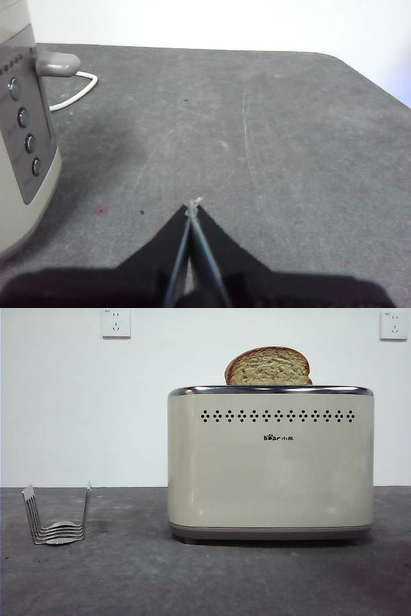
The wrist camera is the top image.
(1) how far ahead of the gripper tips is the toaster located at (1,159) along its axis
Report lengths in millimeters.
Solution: About 61 millimeters.
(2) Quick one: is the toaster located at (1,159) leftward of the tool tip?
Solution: Yep.
